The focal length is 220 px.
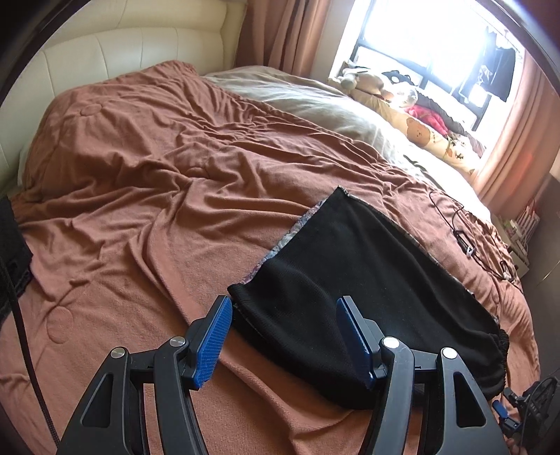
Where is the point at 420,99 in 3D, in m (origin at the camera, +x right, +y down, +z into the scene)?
(0.974, -0.999, 1.016)

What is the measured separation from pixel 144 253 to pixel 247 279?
0.470ft

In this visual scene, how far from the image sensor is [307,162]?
475 mm

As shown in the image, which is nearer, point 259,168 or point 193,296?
point 193,296

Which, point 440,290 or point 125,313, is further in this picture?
point 440,290

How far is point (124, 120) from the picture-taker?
0.984ft

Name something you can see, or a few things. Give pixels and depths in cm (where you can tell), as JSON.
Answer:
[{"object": "brown blanket", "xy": [140, 175], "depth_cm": 31.1}, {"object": "clip", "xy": [465, 245], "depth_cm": 43.8}, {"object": "cream padded headboard", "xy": [122, 45]}]

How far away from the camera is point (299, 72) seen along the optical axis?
99.1 centimetres

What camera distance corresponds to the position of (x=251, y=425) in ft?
0.509

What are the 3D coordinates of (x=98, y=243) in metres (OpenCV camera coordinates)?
(-0.264, 0.002, 0.227)

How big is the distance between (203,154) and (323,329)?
0.387 meters

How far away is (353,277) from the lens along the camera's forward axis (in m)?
0.302

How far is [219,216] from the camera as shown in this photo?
315 millimetres

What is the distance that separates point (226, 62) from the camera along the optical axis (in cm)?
95.5

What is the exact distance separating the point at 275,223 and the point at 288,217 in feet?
0.080

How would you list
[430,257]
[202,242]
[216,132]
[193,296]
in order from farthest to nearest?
[216,132] → [430,257] → [202,242] → [193,296]

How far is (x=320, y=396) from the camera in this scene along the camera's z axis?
191mm

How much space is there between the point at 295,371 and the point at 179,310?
14.4 cm
